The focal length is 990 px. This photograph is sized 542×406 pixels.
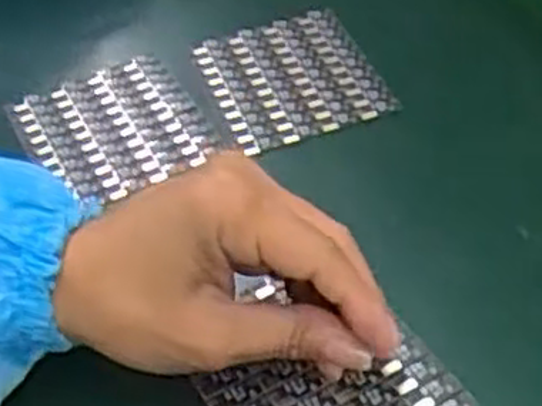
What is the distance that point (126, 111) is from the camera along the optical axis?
0.490 meters

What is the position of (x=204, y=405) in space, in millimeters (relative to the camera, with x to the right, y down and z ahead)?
(-24, 74, 360)

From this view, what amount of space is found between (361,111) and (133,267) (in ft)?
0.594

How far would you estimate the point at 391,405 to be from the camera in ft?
1.147

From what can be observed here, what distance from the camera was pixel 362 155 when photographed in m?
0.455

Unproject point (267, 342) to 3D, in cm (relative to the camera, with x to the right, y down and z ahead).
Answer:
(-0.1, 4.7, 33.2)

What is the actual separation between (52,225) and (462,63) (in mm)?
234

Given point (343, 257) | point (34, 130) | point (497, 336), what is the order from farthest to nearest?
point (34, 130), point (497, 336), point (343, 257)

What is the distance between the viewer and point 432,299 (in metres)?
0.392

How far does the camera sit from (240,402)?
361mm

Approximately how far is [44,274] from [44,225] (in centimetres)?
2.5

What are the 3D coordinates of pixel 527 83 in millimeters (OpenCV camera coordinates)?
(125, -58, 474)

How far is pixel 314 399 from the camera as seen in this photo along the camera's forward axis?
0.355 metres

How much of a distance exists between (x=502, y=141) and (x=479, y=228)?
0.186ft

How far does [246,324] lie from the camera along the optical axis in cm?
33.0

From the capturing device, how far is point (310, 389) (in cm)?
35.8

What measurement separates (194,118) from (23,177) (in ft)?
0.391

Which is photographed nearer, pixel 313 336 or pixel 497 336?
pixel 313 336

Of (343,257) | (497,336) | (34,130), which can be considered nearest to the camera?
(343,257)

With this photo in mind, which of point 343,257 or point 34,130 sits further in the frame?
point 34,130

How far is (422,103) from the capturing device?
47.5 cm
